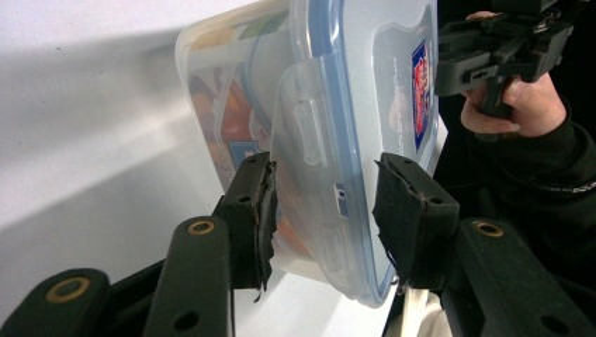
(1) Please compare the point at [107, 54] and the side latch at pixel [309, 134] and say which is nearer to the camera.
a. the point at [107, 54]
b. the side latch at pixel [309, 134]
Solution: b.
